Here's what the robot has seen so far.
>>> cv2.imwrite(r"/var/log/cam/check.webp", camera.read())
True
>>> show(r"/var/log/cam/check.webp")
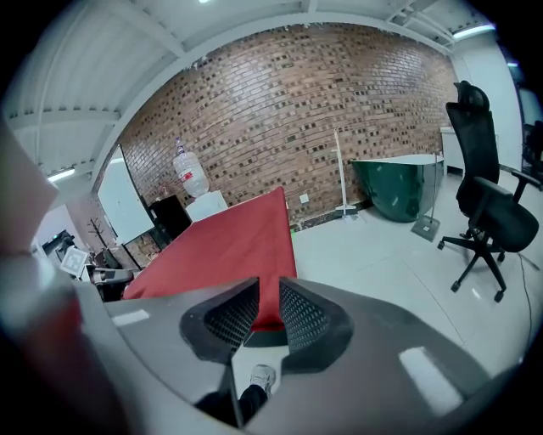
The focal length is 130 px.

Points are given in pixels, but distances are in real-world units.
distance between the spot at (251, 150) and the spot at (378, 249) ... 59.9 inches
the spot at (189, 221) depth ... 62.9 inches
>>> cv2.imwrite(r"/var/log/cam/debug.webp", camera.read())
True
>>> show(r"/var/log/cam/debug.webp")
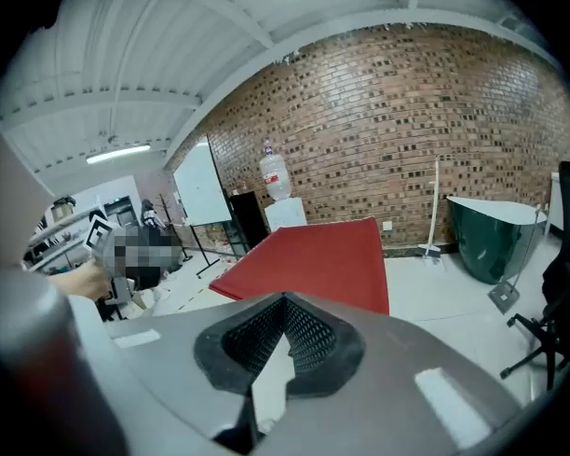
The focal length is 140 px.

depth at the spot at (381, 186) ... 45.3 inches
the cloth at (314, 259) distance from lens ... 19.7 inches
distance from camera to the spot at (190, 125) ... 74.6 inches
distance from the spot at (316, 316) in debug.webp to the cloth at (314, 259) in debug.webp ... 17.3 inches
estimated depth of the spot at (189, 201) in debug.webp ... 67.9 inches
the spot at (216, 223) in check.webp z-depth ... 21.4 inches
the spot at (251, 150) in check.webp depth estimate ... 49.5 inches
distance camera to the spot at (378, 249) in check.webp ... 34.5 inches
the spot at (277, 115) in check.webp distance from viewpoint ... 43.3 inches
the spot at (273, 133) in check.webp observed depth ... 46.4 inches
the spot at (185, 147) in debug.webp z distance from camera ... 85.8 inches
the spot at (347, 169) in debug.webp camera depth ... 48.6 inches
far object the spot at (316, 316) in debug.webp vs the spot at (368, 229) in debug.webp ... The spot at (368, 229) in debug.webp
